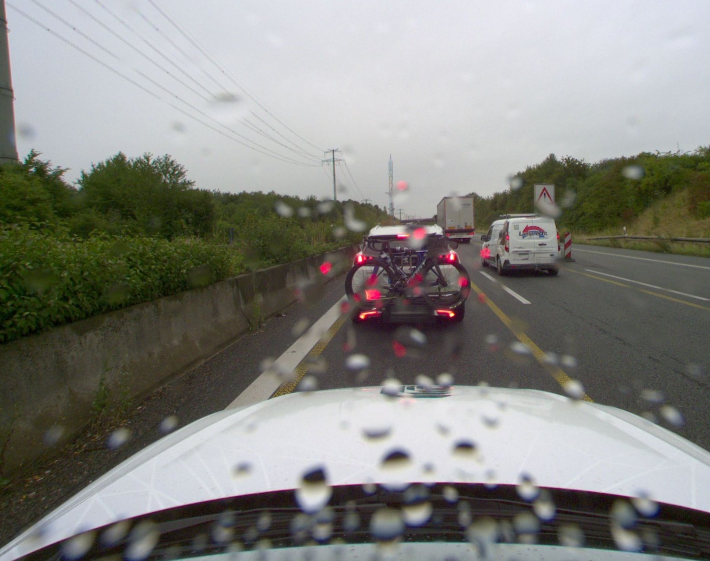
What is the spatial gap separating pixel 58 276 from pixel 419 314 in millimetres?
3670

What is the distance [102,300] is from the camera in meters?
4.03

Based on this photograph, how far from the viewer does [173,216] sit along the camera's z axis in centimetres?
4457

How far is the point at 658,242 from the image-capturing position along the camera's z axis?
1969 cm

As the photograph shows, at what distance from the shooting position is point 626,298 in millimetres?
8038

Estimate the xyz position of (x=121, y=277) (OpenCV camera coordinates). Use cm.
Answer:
(-211, -6, 426)

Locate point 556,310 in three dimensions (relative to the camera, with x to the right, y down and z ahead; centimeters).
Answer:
(360, 52, 724)

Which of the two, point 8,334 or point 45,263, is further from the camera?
point 45,263

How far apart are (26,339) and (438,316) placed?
401 cm

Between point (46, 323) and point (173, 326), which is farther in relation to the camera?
point (173, 326)

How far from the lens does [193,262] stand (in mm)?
5461

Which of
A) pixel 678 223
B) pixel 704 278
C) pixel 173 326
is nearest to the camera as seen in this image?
pixel 173 326

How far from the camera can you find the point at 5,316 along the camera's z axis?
10.1 ft

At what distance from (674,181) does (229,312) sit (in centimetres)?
3866

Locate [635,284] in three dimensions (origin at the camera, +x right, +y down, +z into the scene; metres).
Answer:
(6.85, 0.12, 9.60)

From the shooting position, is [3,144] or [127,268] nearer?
[127,268]

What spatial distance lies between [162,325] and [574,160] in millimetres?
57521

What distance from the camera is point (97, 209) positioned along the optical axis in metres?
37.5

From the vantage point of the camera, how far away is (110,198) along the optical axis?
41.8m

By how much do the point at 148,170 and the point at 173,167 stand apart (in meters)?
2.25

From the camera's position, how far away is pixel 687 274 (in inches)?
438

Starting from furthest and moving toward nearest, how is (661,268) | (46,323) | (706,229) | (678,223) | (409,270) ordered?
(678,223)
(706,229)
(661,268)
(409,270)
(46,323)

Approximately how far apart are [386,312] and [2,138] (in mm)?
98185
